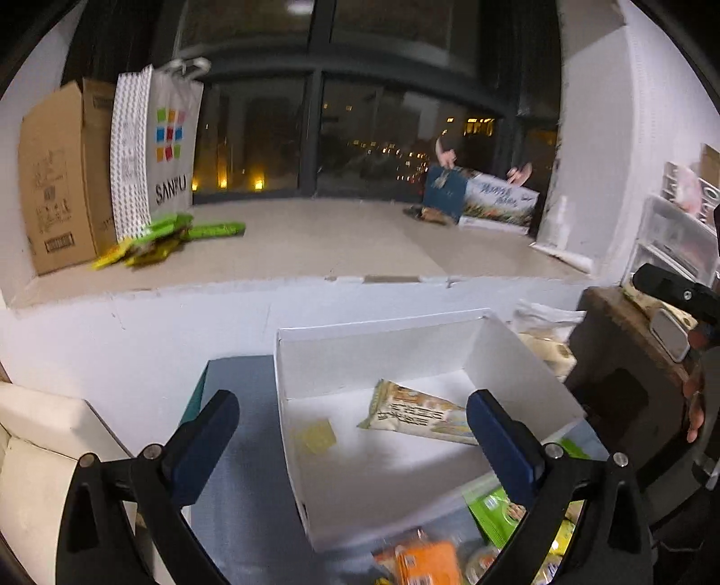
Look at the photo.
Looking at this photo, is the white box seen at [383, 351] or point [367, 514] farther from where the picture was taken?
The white box seen at [383, 351].

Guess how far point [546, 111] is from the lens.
599 millimeters.

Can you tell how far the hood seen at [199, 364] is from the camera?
I can't see the hood here.

